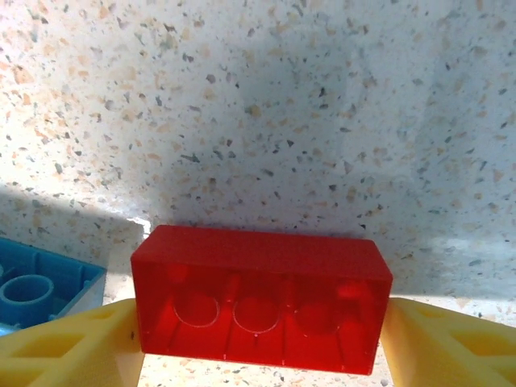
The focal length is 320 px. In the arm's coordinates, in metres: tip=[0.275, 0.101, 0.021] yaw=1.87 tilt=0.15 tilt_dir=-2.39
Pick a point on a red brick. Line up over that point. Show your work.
Red brick: at (259, 282)
Where the gripper would land: (263, 313)
Offset right in the image ≈ 0.000 m
Offset up in the image ≈ 0.016 m
Image right, in the arm's axes = (cos(yaw), sin(yaw)) = (cos(1.87), sin(1.87)) = (-0.295, 0.956)
Image up, in the arm's axes = (-sin(yaw), cos(yaw)) = (-0.956, -0.295)
Move = offset right × image right + offset up × image up = 0.000 × (-0.295, 0.956) + 0.016 × (-0.956, -0.295) = (-0.015, -0.005) m
Target = tip + move = (0.275, 0.101) + (-0.015, -0.005) = (0.260, 0.096) m
Length of the move = √((-0.015)² + (-0.005)²) = 0.016 m
Lined up before moving (within 0.02 m)? 0.016 < 0.02, so yes
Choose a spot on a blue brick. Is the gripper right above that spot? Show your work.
Blue brick: at (32, 286)
Where the gripper would land: (263, 313)
Offset right in the image ≈ -0.075 m
Offset up in the image ≈ 0.004 m
Image right, in the arm's axes = (cos(yaw), sin(yaw)) = (cos(1.87), sin(1.87)) = (-0.295, 0.956)
Image up, in the arm's axes = (-sin(yaw), cos(yaw)) = (-0.956, -0.295)
Move = offset right × image right + offset up × image up = -0.075 × (-0.295, 0.956) + 0.004 × (-0.956, -0.295) = (0.018, -0.073) m
Target = tip + move = (0.275, 0.101) + (0.018, -0.073) = (0.293, 0.028) m
Length of the move = √(0.018² + (-0.073)²) = 0.075 m
Lined up (within 0.02 m)? 0.075 ≥ 0.02, so no
